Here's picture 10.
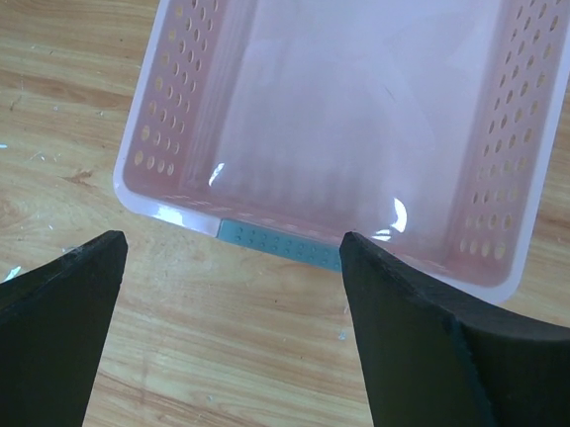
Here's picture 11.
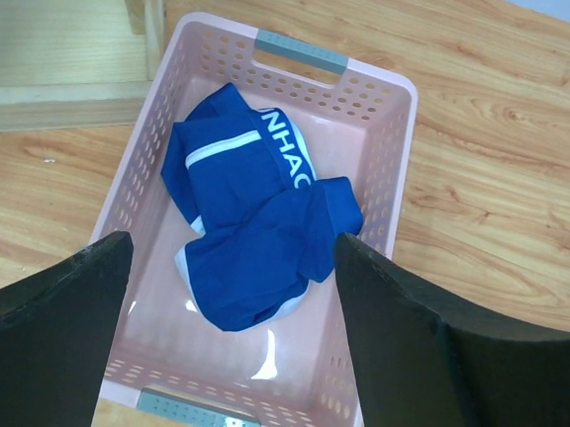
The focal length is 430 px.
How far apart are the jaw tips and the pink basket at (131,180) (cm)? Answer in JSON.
{"result_cm": 19.9}

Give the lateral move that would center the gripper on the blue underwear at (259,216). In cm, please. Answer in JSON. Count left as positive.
{"left_cm": -1.3}

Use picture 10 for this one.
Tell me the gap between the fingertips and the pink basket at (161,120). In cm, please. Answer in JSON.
{"result_cm": 13.4}

